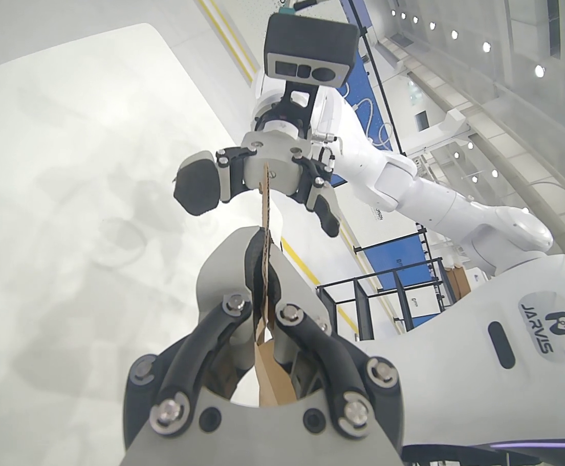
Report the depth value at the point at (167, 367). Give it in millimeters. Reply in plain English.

Relative to the camera, the point at (167, 367) sits at a depth of 71 millimeters.

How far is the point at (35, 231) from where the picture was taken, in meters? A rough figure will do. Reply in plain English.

Along the camera's viewing axis, the point at (35, 231) is 0.22 meters out.

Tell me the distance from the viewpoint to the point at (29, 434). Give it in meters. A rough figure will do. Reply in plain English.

The point at (29, 434) has a depth from the camera of 0.16 meters.

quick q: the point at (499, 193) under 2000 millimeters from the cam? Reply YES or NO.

NO

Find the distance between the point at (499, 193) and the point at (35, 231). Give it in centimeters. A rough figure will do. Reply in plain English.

A string stretched from the point at (499, 193) to the point at (35, 231) would measure 594 centimeters.

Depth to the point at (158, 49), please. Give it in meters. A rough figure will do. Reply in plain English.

Measured from the camera, the point at (158, 49) is 0.49 meters away.

